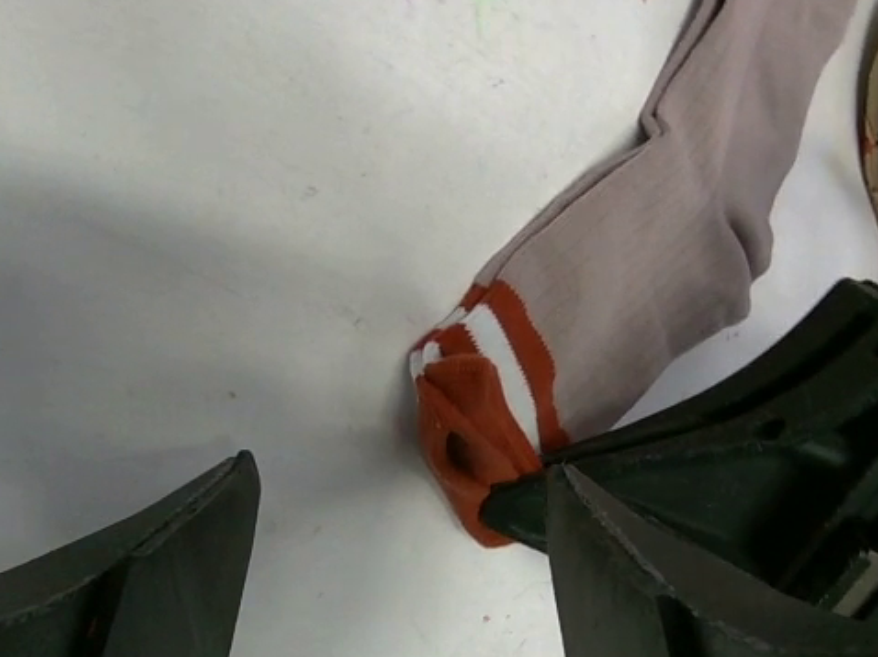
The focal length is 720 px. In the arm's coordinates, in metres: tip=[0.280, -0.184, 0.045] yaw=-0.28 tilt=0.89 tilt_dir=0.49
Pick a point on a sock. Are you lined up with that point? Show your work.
Sock: pixel (645, 254)
Where the gripper would land if lowered vertically: (308, 431)
Gap right in the picture: about 0.130 m
Gap up in the picture: about 0.033 m
Picture right, in the arm's axes = (cos(yaw), sin(yaw)) = (cos(-0.28), sin(-0.28)) = (0.961, -0.276)
Picture up, in the arm's axes = (-sin(yaw), cos(yaw)) = (0.276, 0.961)
Move = gap right * picture right + gap up * picture up = 0.130 * (0.961, -0.276) + 0.033 * (0.276, 0.961) = (0.134, -0.004) m
New position = tip + move = (0.280, -0.184) + (0.134, -0.004) = (0.414, -0.188) m
Length of the move = sqrt(0.134^2 + (-0.004)^2) = 0.134 m
Lined up (within 0.02 m)? 0.134 >= 0.02, so no
